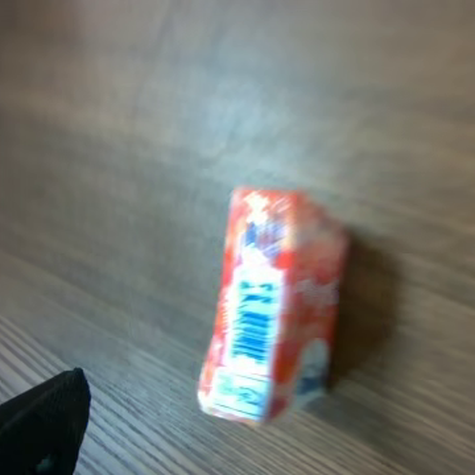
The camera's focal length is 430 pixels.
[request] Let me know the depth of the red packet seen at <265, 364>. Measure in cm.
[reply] Depth: 12.9 centimetres.
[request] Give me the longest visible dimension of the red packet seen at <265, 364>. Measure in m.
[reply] Somewhere around 0.072 metres.
